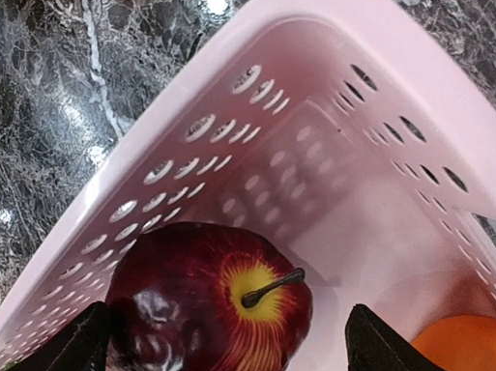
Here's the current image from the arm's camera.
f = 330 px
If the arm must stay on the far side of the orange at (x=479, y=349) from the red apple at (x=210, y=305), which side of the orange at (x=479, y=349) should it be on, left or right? Right
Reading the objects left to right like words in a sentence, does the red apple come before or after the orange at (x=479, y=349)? Before
